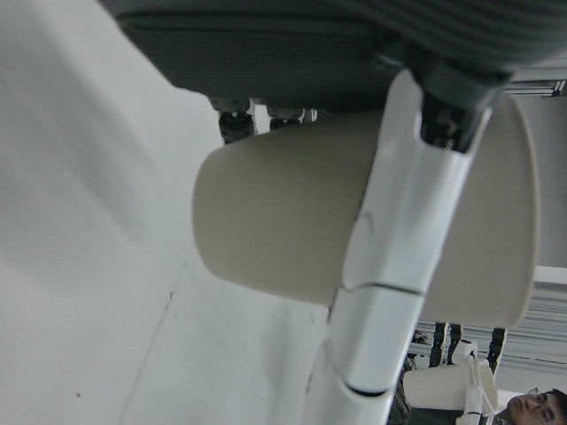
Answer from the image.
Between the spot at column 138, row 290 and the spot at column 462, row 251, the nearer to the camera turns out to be the spot at column 462, row 251.
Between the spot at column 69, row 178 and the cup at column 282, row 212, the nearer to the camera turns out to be the cup at column 282, row 212.
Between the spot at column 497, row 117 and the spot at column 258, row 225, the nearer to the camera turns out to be the spot at column 497, row 117.
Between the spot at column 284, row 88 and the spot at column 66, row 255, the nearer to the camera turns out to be the spot at column 284, row 88.
